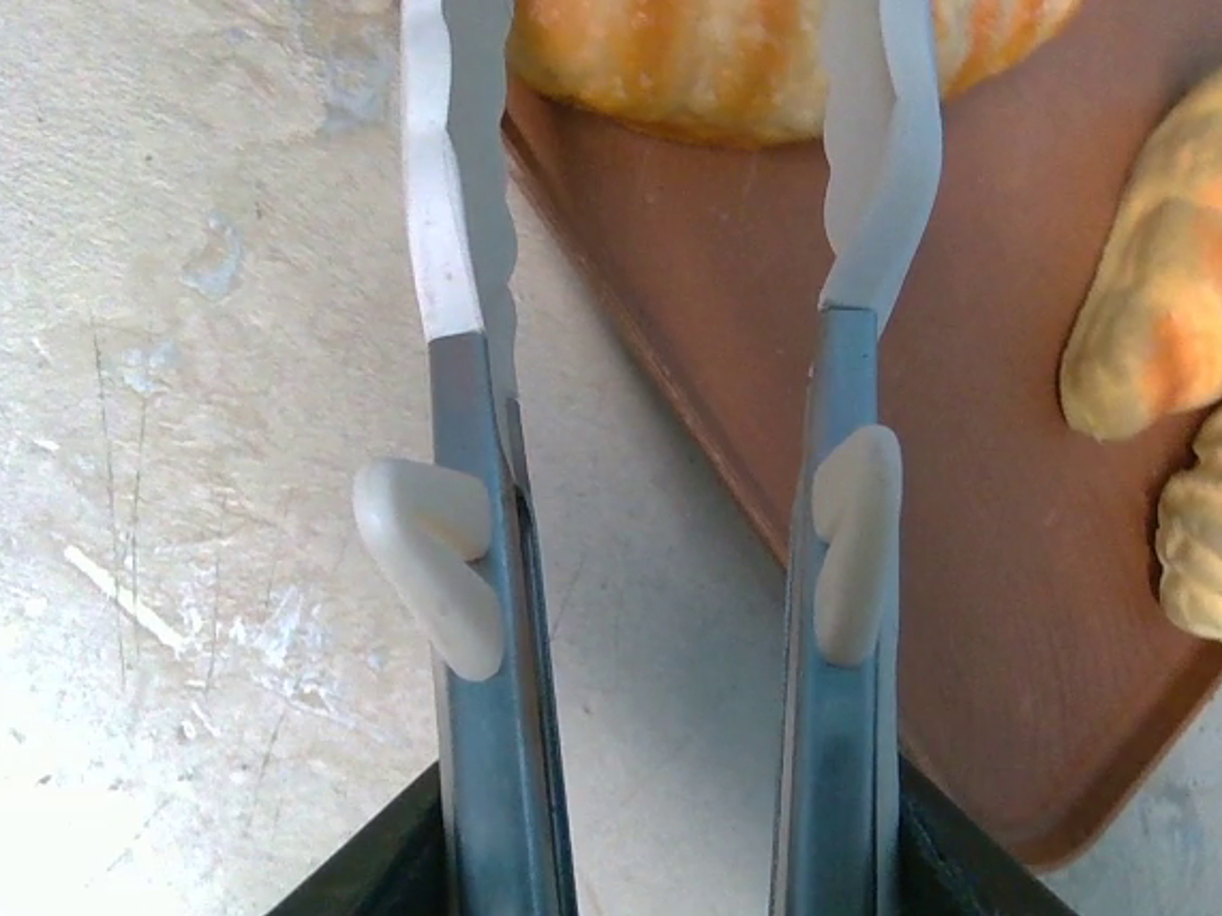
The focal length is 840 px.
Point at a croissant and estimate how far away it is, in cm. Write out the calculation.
Pixel: (1218, 268)
Endpoints: (1199, 84), (1199, 407)
Size in the image = 407 − 84 = 323 px
True size ≈ 8.9 cm
Distance = focal length × true size / size in the image = 840 × 8.9 / 323 = 23.1 cm
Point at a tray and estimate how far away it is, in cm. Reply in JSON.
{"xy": [1051, 683], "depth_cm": 25.0}
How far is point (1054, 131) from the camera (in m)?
0.228
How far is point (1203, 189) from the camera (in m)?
0.219
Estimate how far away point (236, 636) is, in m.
0.161
